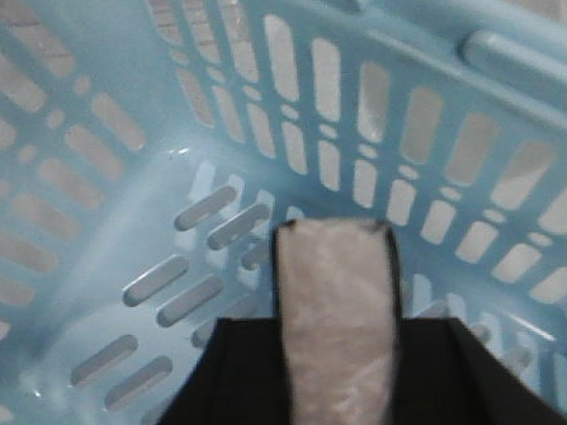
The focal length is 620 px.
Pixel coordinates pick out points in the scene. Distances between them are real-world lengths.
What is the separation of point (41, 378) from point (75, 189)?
0.318ft

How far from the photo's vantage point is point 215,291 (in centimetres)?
33.1

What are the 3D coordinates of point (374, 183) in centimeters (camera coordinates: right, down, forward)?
(4.1, -1.3, 27.8)

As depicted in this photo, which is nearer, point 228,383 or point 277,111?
point 228,383

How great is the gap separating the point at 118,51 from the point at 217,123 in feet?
0.222

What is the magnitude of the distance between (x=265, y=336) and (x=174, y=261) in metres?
0.234

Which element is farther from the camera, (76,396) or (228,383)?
(76,396)

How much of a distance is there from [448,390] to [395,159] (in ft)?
0.523

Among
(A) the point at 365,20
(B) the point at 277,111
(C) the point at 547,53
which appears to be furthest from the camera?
(B) the point at 277,111

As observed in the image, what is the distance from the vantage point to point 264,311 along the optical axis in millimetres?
325

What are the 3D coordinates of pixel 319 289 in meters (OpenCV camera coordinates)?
(0.006, 0.013, 0.104)

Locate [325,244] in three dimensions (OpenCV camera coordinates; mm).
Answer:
(7, 5, 106)

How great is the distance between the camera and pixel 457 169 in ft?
0.751

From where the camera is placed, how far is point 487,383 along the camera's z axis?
0.294ft

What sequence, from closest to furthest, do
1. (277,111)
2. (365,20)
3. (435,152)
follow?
(365,20) < (435,152) < (277,111)

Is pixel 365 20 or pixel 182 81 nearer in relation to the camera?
pixel 365 20

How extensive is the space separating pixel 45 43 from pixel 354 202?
0.155 meters

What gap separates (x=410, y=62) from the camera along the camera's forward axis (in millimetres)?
185

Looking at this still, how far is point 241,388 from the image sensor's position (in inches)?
3.78

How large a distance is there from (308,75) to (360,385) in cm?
15.2

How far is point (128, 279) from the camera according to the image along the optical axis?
1.104 ft

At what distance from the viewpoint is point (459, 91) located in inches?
7.22

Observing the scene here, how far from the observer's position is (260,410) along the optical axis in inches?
3.59
